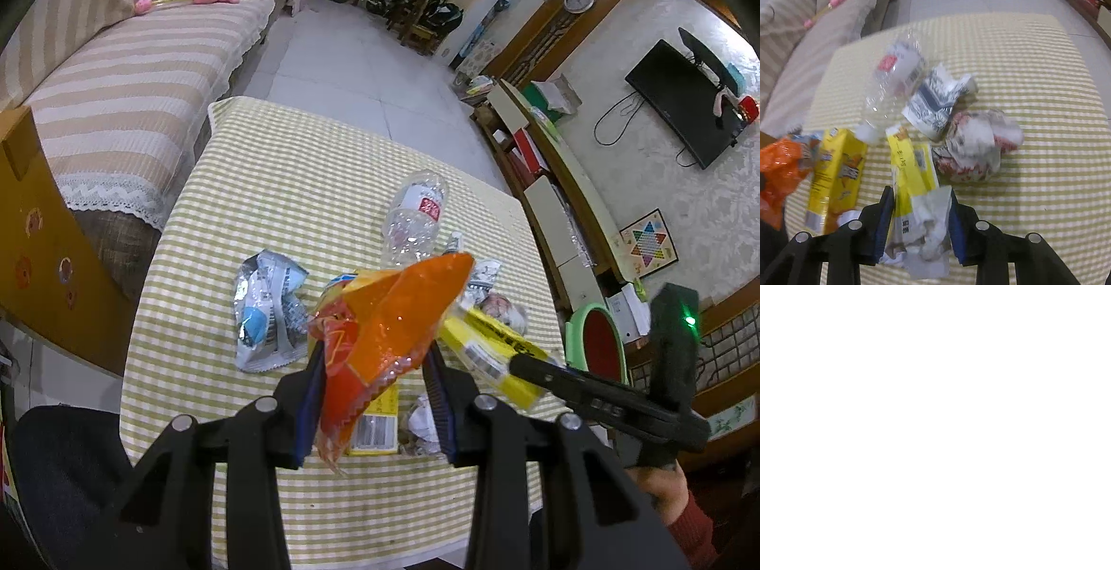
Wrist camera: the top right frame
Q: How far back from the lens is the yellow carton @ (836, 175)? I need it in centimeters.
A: I'd estimate 17.8 cm.
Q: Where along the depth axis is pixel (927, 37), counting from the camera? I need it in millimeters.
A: The depth is 292 mm.
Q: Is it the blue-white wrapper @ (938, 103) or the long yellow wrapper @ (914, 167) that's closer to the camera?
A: The long yellow wrapper, it seems.
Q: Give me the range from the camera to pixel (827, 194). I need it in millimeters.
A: Pixel (827, 194) sits about 165 mm away.
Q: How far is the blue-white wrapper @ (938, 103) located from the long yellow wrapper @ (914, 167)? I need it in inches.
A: Approximately 3.7 in.
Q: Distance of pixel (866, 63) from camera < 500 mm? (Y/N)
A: Y
